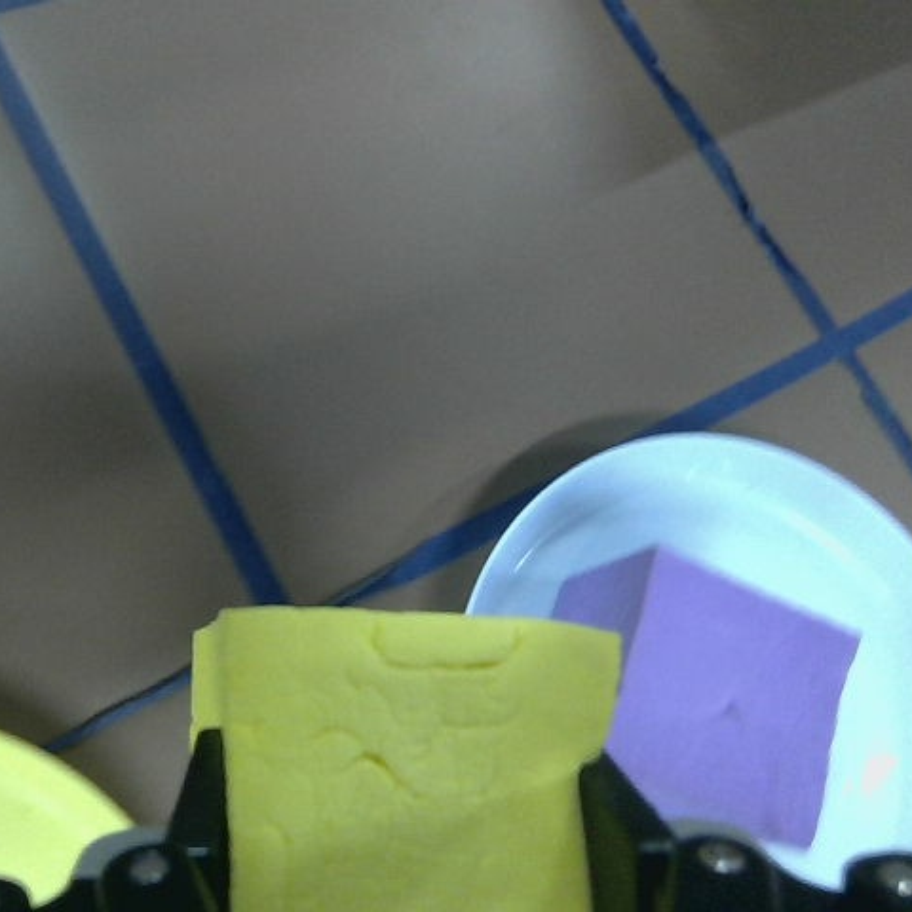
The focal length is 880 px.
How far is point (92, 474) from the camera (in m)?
0.277
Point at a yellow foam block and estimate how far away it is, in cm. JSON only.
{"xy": [407, 749], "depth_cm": 13.4}
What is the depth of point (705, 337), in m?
0.332
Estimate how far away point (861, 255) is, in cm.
35.6
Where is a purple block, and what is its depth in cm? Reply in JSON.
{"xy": [724, 726], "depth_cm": 22.9}
